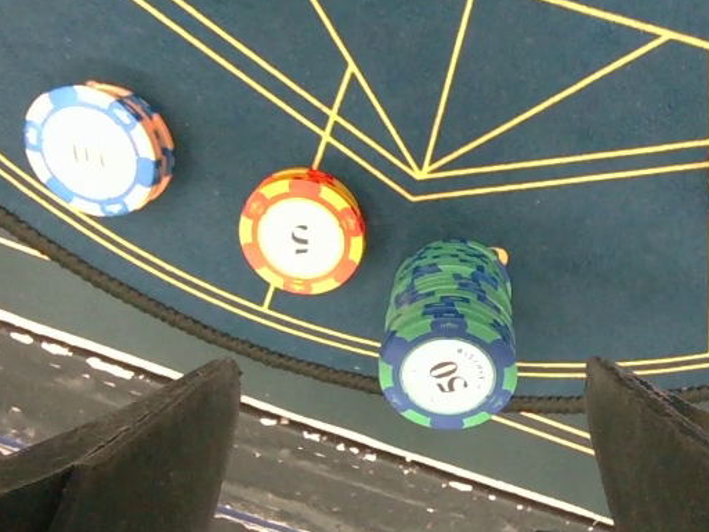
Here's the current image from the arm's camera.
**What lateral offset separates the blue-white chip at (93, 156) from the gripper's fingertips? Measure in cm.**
9.7 centimeters left

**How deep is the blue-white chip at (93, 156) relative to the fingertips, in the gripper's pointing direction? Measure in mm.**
Around 75 millimeters

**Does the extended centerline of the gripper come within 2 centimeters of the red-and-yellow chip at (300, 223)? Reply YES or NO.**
NO

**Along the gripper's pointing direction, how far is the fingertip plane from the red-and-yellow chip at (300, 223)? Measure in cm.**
Around 6.6 centimeters

